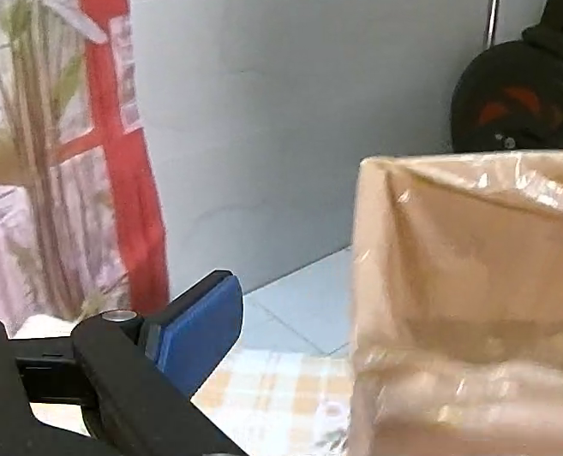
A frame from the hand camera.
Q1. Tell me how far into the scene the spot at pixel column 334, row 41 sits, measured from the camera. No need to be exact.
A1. 1.3 meters

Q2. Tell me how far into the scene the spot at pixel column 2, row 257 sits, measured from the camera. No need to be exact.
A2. 0.6 meters

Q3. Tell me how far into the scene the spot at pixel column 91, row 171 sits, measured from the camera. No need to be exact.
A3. 0.7 meters

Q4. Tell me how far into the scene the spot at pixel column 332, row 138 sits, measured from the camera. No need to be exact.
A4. 1.4 meters

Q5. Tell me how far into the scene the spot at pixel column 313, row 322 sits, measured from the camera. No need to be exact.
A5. 1.4 meters

